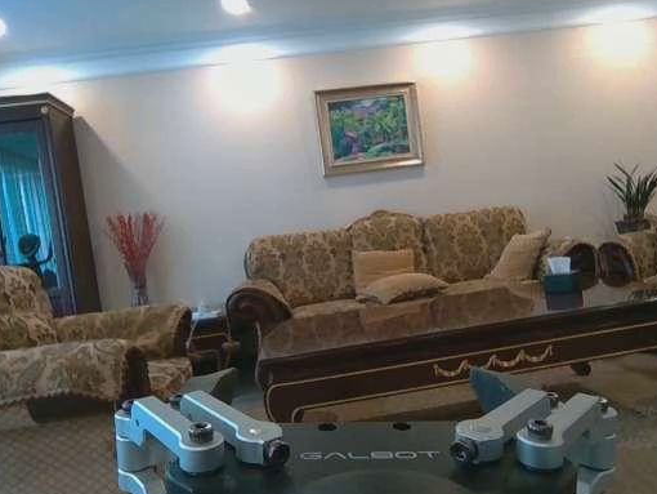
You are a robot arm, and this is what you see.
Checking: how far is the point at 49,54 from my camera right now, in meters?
3.742 meters
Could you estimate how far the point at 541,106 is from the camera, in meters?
4.094 meters
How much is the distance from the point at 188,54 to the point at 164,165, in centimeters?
85.5 centimeters
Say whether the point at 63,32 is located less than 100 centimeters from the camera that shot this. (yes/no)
No
